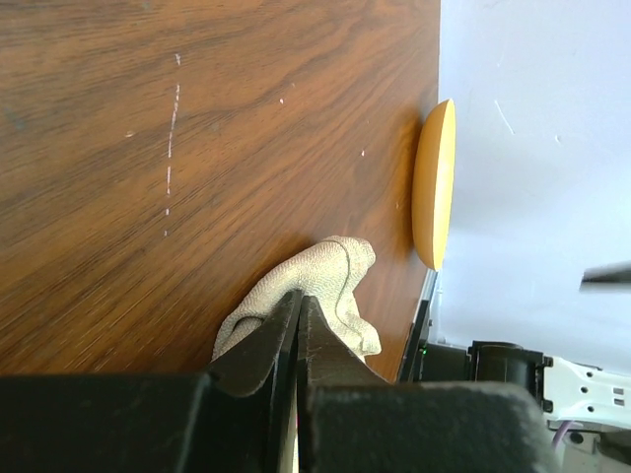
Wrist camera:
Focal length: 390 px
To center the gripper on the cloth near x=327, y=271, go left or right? Right.
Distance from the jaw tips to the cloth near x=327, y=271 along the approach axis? 19 millimetres.
